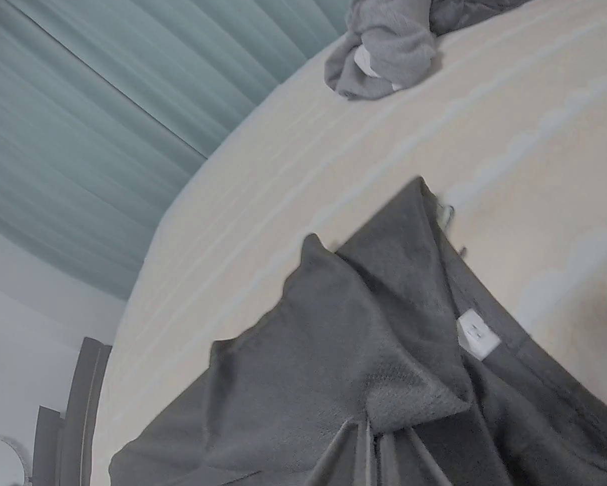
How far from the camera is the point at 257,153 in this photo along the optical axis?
1.716 feet

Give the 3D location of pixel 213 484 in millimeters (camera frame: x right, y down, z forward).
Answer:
(-71, 154, 129)

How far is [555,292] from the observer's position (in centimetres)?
7.1

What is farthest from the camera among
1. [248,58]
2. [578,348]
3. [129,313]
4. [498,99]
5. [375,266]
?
[248,58]

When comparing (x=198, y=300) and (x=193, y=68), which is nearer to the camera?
(x=198, y=300)

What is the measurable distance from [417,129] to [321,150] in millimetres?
126

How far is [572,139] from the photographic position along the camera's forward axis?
3.62 inches

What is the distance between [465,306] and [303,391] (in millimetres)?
94

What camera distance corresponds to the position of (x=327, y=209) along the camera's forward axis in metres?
0.218

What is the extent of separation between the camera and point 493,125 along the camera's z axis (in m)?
0.140

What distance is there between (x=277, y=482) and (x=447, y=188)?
19.2 centimetres

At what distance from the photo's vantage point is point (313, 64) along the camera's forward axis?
825 mm

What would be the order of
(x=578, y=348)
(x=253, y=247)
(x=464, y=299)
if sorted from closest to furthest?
(x=578, y=348), (x=464, y=299), (x=253, y=247)

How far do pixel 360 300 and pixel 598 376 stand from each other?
4.12 inches

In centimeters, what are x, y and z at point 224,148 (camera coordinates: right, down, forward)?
(-31.9, -37.5, 103.0)

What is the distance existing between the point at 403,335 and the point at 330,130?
286mm

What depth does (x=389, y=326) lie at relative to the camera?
0.329ft

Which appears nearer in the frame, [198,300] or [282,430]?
[282,430]

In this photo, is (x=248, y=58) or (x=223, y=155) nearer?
(x=223, y=155)

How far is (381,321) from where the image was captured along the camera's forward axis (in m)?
0.104

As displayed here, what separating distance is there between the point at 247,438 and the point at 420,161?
0.695 ft

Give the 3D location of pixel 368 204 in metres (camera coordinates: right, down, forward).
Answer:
(0.046, -0.028, 0.184)

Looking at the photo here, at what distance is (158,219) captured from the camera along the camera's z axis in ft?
5.870
